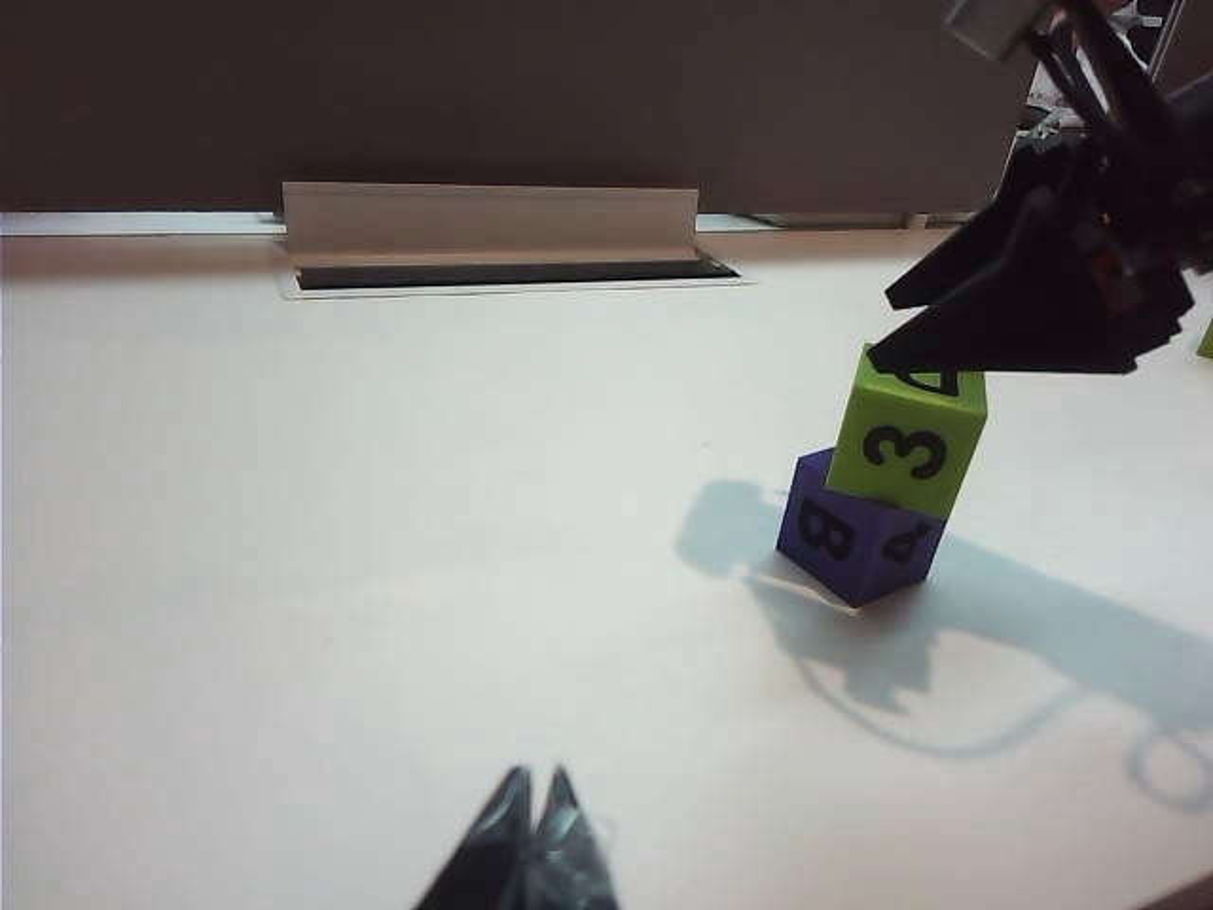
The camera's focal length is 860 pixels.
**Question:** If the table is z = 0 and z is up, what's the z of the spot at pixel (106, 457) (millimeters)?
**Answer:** 0 millimetres

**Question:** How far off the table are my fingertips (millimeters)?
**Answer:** 153 millimetres

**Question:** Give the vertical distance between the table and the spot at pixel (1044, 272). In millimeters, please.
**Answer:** 159 millimetres

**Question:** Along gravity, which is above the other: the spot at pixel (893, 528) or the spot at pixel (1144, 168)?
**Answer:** the spot at pixel (1144, 168)

